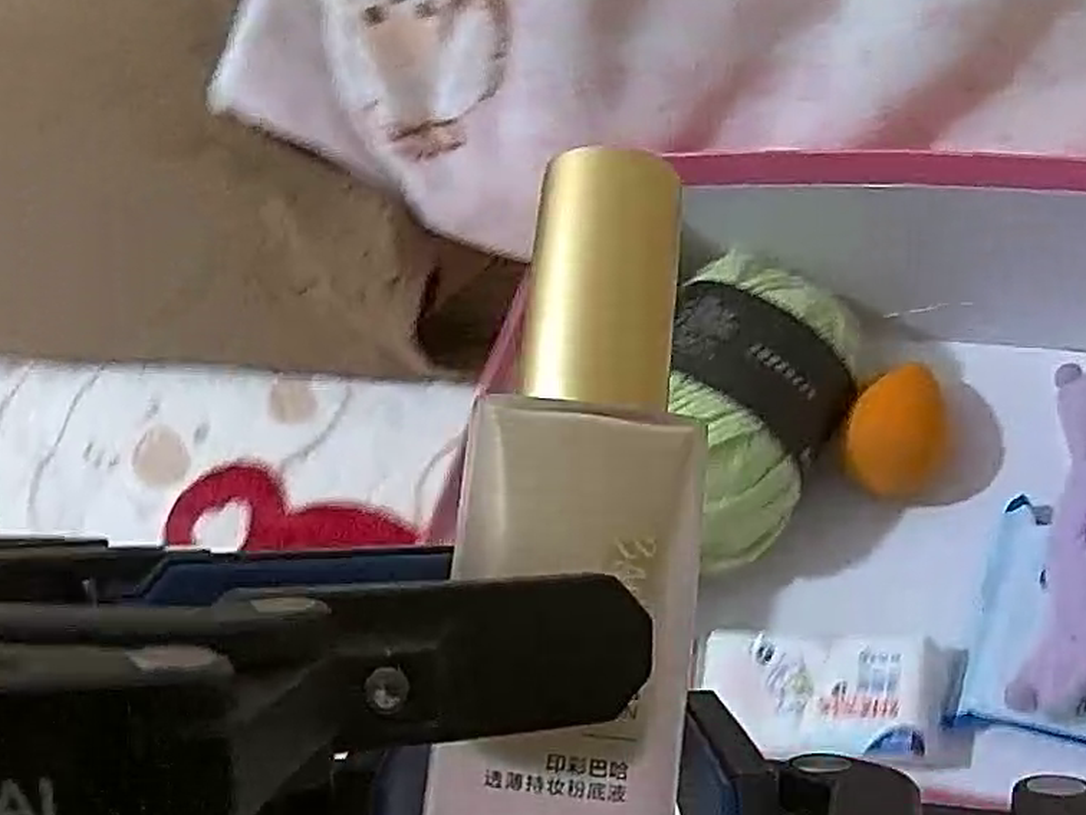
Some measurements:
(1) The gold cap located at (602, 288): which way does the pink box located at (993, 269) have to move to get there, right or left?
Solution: left
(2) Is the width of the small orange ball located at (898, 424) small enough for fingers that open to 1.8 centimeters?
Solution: no
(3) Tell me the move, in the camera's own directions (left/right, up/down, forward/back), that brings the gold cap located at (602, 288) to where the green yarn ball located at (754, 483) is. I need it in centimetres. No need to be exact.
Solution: 6 centimeters right, 3 centimeters down and 20 centimeters forward
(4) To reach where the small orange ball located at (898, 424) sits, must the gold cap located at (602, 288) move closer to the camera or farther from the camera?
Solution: farther
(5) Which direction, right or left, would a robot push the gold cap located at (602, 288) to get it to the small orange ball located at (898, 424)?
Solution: right
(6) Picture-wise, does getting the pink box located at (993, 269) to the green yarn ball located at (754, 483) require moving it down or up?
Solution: down
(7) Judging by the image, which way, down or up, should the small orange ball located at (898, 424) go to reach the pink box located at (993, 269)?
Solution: up
